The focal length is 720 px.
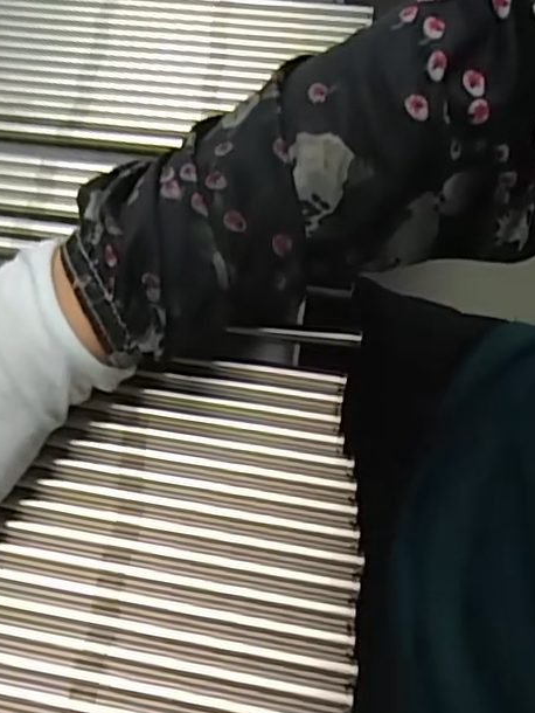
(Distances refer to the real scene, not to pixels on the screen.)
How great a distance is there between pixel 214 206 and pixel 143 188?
0.028 m

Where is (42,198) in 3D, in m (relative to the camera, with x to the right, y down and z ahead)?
(-0.101, -0.071, 0.307)

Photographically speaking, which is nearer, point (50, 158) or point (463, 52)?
point (463, 52)

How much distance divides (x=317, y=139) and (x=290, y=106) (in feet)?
0.051

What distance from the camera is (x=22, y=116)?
33.0cm

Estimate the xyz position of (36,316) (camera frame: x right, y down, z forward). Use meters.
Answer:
(-0.073, -0.013, 0.221)

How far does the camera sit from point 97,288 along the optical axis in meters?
0.219

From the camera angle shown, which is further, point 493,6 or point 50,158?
point 50,158

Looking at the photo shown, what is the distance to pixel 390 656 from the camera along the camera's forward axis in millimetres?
374

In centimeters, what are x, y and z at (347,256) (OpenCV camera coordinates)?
(2.6, -3.5, 24.3)

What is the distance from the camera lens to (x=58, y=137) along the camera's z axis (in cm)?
32.4

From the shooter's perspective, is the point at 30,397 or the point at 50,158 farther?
the point at 50,158

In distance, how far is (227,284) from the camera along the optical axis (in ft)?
0.738

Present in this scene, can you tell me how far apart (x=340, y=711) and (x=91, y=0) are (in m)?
0.345

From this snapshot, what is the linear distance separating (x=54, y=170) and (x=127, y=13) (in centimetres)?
11.4

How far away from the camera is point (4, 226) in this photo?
299 millimetres

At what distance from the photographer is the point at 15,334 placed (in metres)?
0.221

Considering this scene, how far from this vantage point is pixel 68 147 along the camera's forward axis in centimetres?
32.2

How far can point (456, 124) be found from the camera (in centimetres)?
21.8

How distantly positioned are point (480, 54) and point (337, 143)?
0.050 meters
